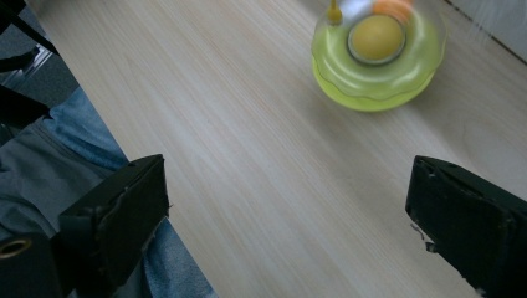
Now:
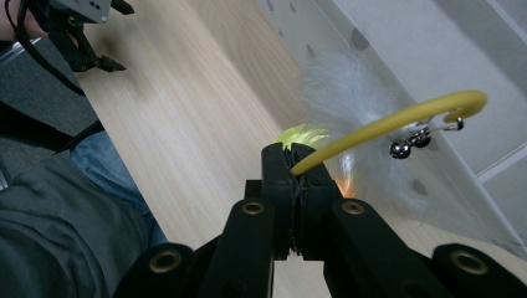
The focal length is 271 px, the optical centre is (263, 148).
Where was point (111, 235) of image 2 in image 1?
hidden
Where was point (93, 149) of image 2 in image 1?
[66, 105]
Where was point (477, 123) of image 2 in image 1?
out of view
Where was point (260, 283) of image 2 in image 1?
on the gripper
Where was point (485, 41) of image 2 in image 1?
out of view
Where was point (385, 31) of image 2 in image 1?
out of view
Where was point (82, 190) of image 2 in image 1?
[52, 158]
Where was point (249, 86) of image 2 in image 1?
out of view
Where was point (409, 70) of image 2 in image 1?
out of view
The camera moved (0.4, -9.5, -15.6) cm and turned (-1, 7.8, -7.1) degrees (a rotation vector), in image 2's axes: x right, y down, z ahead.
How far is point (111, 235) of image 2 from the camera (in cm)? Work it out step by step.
Match in image 1: hidden, so can't triangulate
Depth ≈ 40.9 cm
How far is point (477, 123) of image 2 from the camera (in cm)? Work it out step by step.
Match in image 1: out of view, so can't triangulate
Depth ≈ 37.4 cm
